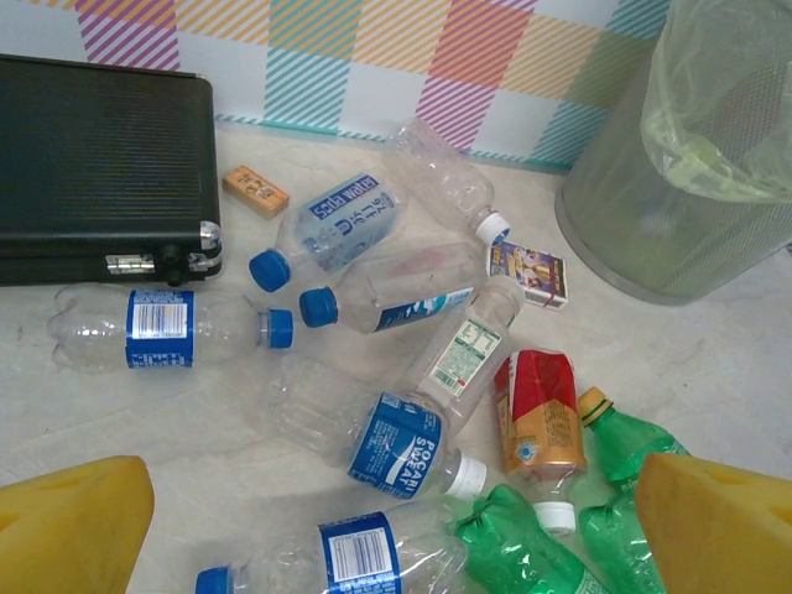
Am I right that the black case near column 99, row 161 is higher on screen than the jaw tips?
yes
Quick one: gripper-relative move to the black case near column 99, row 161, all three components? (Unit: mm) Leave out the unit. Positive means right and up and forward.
(-222, 5, 311)
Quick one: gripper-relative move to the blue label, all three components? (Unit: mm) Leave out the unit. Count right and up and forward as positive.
(-17, -178, 117)
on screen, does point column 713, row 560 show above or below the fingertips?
below
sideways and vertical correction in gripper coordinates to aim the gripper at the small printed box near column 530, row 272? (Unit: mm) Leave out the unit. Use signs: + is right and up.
(143, -120)
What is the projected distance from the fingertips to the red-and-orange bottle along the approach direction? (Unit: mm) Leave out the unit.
216
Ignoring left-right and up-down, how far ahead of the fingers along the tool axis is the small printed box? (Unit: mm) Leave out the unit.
386
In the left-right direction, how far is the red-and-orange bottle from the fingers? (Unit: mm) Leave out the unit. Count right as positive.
111
